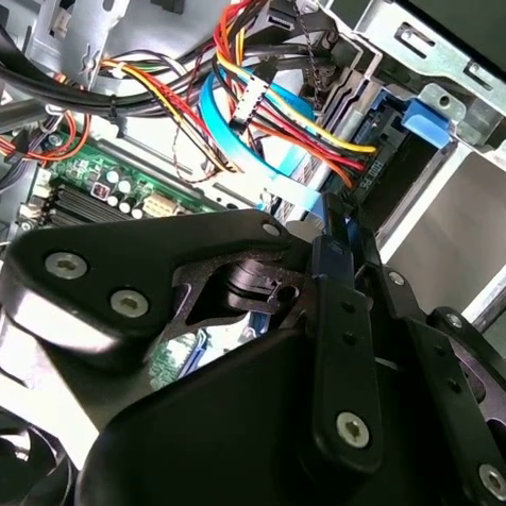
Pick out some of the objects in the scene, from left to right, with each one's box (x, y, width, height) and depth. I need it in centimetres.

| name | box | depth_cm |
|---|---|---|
| green circuit board | [51, 145, 165, 69] | 28.9 |
| green circuit board | [149, 334, 50, 56] | 36.7 |
| blue ribbon cable | [200, 73, 120, 139] | 15.8 |
| blue plastic latch | [402, 99, 49, 50] | 13.9 |

